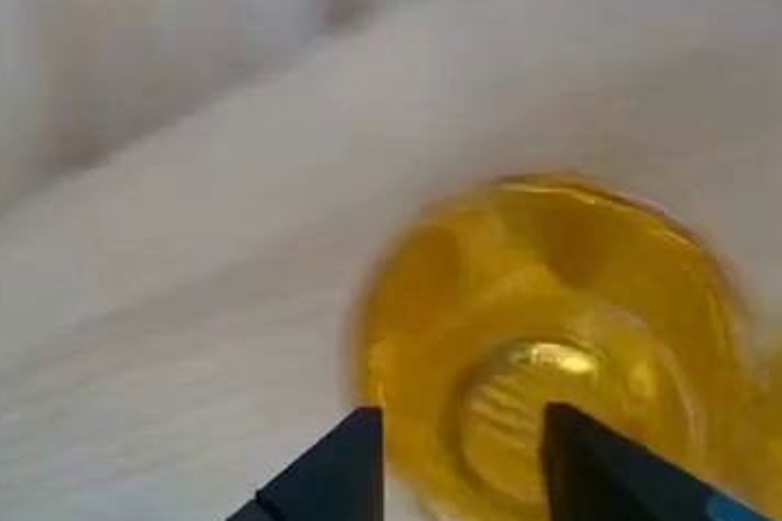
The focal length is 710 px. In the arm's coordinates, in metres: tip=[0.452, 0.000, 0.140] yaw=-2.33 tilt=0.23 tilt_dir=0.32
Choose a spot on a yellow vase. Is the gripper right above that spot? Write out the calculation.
Yellow vase: pixel (552, 299)
Spot straight below the gripper: (503, 303)
Error right in the picture ≈ 0.013 m
Error up in the picture ≈ 0.002 m
Picture right, in the arm's axes = (cos(yaw), sin(yaw)) = (cos(-2.33), sin(-2.33)) = (-0.688, -0.725)
Picture up, in the arm's axes = (-sin(yaw), cos(yaw)) = (0.725, -0.688)
Move = error right * picture right + error up * picture up = 0.013 * (-0.688, -0.725) + 0.002 * (0.725, -0.688) = (-0.007, -0.011) m
New position = tip + move = (0.452, 0.000) + (-0.007, -0.011) = (0.445, -0.011) m
Length of the move = sqrt((-0.007)^2 + (-0.011)^2) = 0.013 m
Lined up (within 0.02 m)? 0.013 < 0.02, so yes
